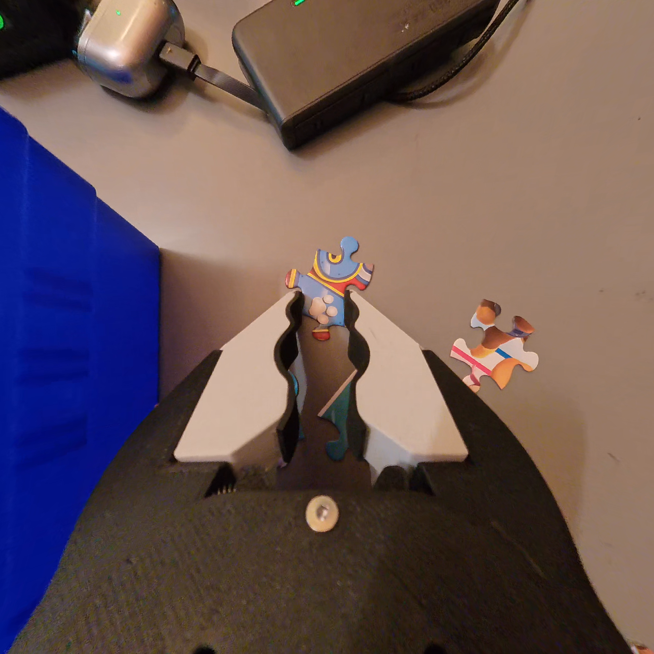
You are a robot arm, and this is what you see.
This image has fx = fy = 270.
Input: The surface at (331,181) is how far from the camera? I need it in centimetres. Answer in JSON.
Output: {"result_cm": 16}
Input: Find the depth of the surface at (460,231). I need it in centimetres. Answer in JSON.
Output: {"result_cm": 16}
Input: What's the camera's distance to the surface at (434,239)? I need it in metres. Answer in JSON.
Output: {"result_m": 0.16}
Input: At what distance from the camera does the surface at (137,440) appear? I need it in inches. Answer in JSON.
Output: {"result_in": 3}
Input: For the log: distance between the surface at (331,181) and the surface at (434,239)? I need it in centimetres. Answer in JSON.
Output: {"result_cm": 7}
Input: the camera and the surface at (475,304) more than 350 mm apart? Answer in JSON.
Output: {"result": false}
